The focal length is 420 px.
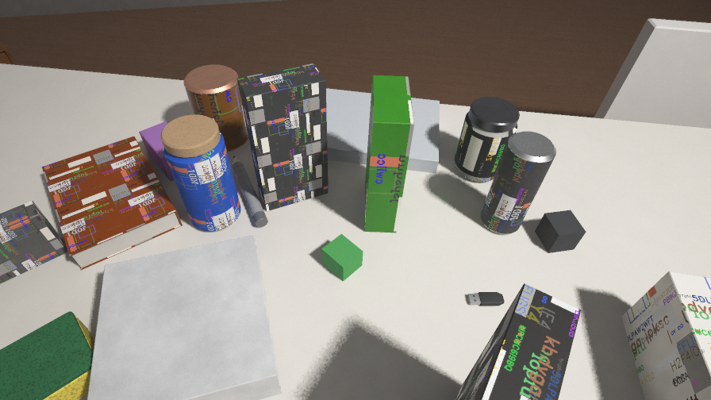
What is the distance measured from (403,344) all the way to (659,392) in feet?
0.796

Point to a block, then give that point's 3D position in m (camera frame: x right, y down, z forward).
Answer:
(342, 257), at (-0.015, 0.066, 0.484)

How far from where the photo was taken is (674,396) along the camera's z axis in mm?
375

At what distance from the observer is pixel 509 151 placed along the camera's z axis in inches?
18.55

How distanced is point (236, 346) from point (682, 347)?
403 millimetres

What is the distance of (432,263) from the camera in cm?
51.8

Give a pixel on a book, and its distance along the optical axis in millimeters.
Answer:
[109, 201], 530 millimeters

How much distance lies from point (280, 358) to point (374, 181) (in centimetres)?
21.4

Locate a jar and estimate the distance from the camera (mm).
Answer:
(485,137), 555 mm

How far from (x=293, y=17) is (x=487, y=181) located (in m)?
2.239

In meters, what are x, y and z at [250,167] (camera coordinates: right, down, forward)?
(-0.156, -0.048, 0.623)

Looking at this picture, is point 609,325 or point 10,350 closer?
point 10,350

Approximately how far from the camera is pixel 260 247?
52.6 centimetres

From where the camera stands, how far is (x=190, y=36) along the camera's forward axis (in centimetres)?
231.2

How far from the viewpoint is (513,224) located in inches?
20.98

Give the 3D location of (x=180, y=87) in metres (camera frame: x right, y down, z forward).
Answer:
(-0.318, -0.204, 0.762)

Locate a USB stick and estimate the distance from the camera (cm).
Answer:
(486, 298), 47.7 cm

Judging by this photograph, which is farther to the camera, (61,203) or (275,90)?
(61,203)

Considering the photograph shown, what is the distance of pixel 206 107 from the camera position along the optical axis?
581mm

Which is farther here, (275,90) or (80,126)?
(80,126)

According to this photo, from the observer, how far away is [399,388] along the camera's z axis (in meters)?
0.415
